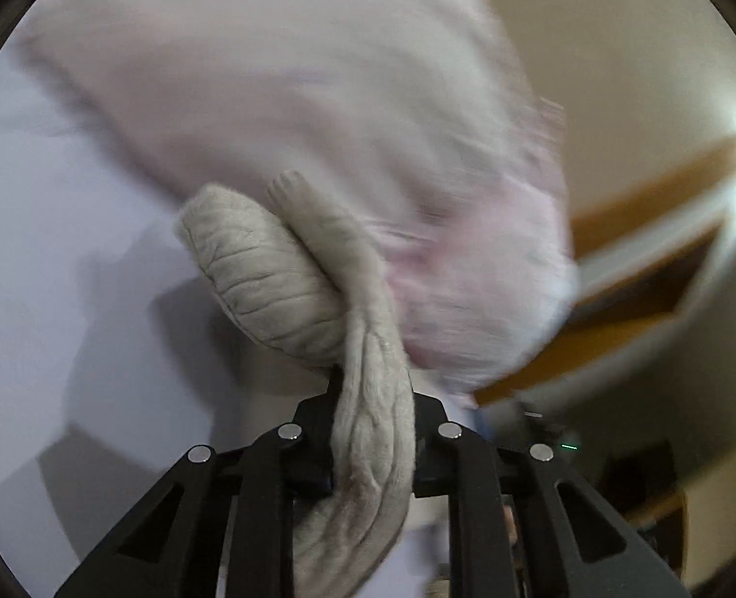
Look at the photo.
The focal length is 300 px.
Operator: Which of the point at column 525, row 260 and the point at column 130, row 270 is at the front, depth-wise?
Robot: point at column 130, row 270
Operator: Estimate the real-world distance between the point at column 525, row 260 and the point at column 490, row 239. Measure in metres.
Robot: 0.071
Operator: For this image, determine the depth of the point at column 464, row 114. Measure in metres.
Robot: 0.201
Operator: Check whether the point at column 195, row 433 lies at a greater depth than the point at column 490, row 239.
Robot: No
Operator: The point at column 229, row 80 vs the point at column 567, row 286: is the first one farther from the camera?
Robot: No
